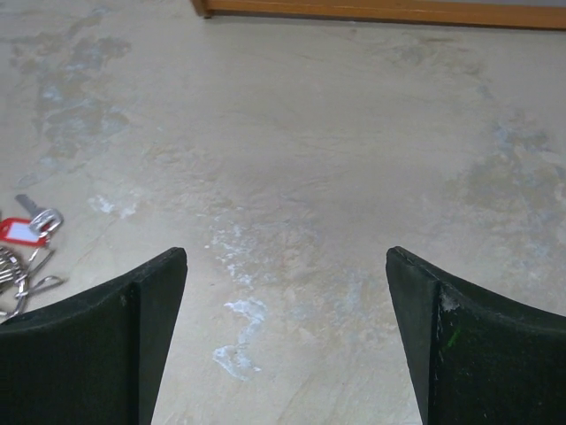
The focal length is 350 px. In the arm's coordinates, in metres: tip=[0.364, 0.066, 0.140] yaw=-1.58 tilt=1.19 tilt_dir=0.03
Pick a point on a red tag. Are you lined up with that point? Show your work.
Red tag: pixel (14, 229)
Going straight down, the gripper lands at: (302, 284)
Gap right in the image ≈ -0.251 m
Gap up in the image ≈ 0.049 m
Image right, in the arm's axes = (cos(yaw), sin(yaw)) = (cos(-1.58), sin(-1.58)) = (-0.009, -1.000)
Image up, in the arm's axes = (-sin(yaw), cos(yaw)) = (1.000, -0.009)
Move = gap right × image right + gap up × image up = -0.251 × (-0.009, -1.000) + 0.049 × (1.000, -0.009) = (0.051, 0.251) m
Target = tip + move = (0.364, 0.066) + (0.051, 0.251) = (0.415, 0.317) m
Length of the move = √(0.051² + 0.251²) = 0.256 m
Lined up (within 0.02 m)? 0.256 ≥ 0.02, so no
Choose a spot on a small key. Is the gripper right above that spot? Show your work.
Small key: pixel (46, 219)
Going straight down, the gripper lands at: (302, 284)
Gap right in the image ≈ -0.225 m
Gap up in the image ≈ 0.058 m
Image right, in the arm's axes = (cos(yaw), sin(yaw)) = (cos(-1.58), sin(-1.58)) = (-0.009, -1.000)
Image up, in the arm's axes = (-sin(yaw), cos(yaw)) = (1.000, -0.009)
Move = gap right × image right + gap up × image up = -0.225 × (-0.009, -1.000) + 0.058 × (1.000, -0.009) = (0.060, 0.224) m
Target = tip + move = (0.364, 0.066) + (0.060, 0.224) = (0.424, 0.290) m
Length of the move = √(0.060² + 0.224²) = 0.232 m
Lined up (within 0.02 m)? 0.232 ≥ 0.02, so no
